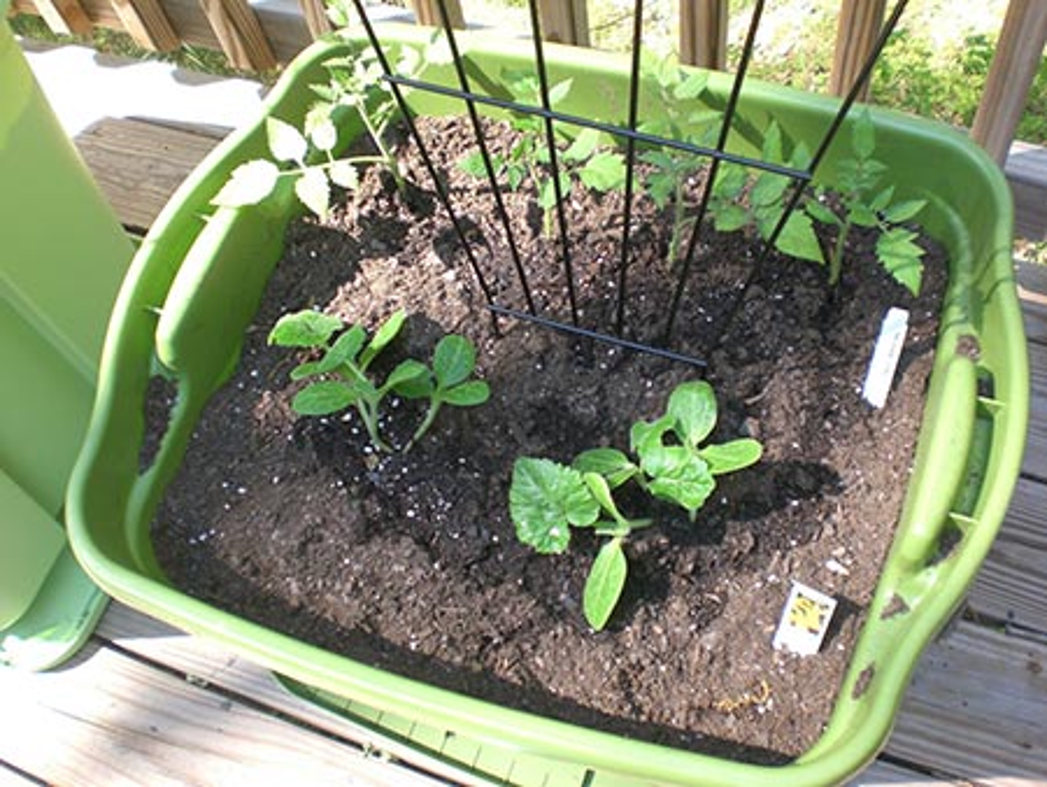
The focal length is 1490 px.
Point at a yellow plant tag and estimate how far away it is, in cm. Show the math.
Position in the image: (803, 620)
Opposite edges: (792, 650), (815, 590)
Span in the image = sqrt((815 - 792)^2 + (650 - 590)^2) = 64 px
True span: about 3.9 cm
Distance from the camera = focal length * true span / span in the image = 1490 * 3.9 / 64 = 90.8 cm
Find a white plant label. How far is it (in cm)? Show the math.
Position in the image: (885, 357)
Opposite edges: (873, 406), (899, 310)
Span in the image = sqrt((899 - 873)^2 + (406 - 310)^2) = 99 px
True span: about 6.3 cm
Distance from the camera = focal length * true span / span in the image = 1490 * 6.3 / 99 = 94.8 cm
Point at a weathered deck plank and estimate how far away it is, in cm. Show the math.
Position in the image: (143, 164)
Opposite edges: (94, 173), (217, 143)
Span in the image = sqrt((217 - 94)^2 + (173 - 143)^2) = 127 px
True span: about 12.3 cm
Distance from the camera = focal length * true span / span in the image = 1490 * 12.3 / 127 = 144.3 cm
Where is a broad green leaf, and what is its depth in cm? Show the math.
Position in the image: (550, 504)
Opposite edges: (526, 457), (566, 548)
Span in the image = sqrt((566 - 526)^2 + (548 - 457)^2) = 99 px
True span: about 6.0 cm
Distance from the camera = focal length * true span / span in the image = 1490 * 6.0 / 99 = 90.3 cm
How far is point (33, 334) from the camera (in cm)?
112.1
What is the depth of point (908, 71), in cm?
144.4
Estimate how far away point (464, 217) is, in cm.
105.8
